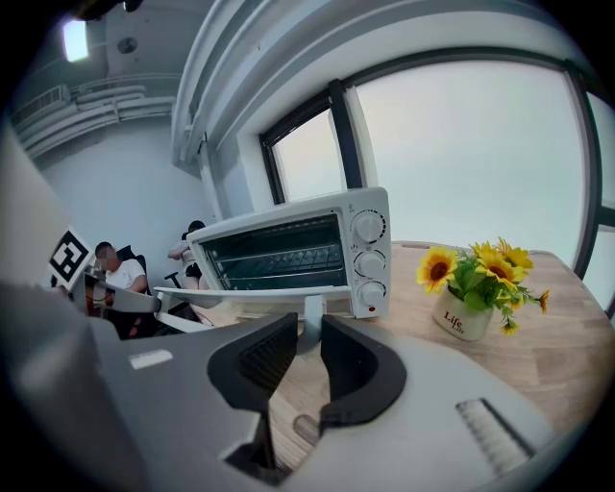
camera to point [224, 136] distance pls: The estimated depth of point [224, 136] from the camera is 126.1 centimeters.
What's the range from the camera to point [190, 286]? The distance between the lens and point [190, 286] is 113.2 centimeters.
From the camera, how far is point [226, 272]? The distance from the camera to point [226, 272] is 34.8 centimeters.
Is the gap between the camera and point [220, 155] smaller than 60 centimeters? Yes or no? No.
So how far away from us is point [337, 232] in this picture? The depth at point [337, 232] is 24.4 centimeters.
